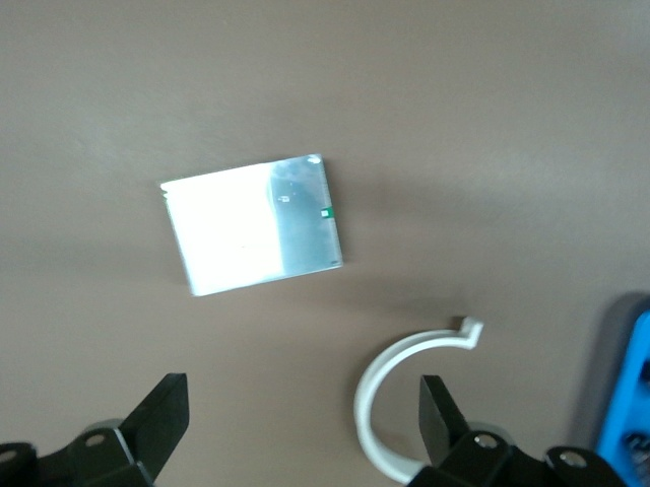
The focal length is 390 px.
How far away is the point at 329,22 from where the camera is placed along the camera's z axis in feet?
1.105

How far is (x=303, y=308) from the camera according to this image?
1.263 ft

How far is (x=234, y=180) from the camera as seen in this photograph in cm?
31.8

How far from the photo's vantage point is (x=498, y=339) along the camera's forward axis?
15.92 inches

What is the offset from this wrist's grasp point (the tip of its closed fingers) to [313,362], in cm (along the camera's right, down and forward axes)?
(-0.5, 5.4, 23.2)

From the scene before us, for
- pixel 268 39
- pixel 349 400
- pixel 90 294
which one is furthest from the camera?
pixel 349 400

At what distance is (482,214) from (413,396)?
0.655ft

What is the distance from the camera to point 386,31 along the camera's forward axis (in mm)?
341

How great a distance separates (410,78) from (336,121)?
3.00 inches

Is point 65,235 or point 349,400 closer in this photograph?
point 65,235

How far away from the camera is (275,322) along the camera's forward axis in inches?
15.19

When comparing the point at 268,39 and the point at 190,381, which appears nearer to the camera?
the point at 268,39

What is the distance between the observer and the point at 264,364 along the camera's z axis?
1.292 ft

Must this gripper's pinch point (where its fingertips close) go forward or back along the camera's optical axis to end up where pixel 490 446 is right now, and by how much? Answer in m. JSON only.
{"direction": "back", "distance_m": 0.064}

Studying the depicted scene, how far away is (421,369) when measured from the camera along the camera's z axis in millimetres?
406

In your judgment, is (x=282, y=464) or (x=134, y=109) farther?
(x=282, y=464)

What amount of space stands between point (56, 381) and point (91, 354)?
46 millimetres

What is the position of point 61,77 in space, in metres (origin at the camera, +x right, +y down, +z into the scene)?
(-0.227, -0.145, 0.331)

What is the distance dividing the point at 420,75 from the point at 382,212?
0.127 m

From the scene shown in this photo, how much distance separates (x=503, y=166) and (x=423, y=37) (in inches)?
5.48

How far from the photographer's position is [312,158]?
0.320 m

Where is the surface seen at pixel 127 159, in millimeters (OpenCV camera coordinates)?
(-178, -78, 347)

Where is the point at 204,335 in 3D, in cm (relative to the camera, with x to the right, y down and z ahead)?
(-12.1, 8.6, 38.4)

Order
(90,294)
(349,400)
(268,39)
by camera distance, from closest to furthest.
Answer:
(268,39) < (90,294) < (349,400)

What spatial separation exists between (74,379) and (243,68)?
0.339 metres

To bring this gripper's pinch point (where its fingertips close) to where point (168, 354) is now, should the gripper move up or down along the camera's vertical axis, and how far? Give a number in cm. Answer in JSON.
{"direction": "down", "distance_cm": 4.3}

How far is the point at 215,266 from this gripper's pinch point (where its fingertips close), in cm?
19.5
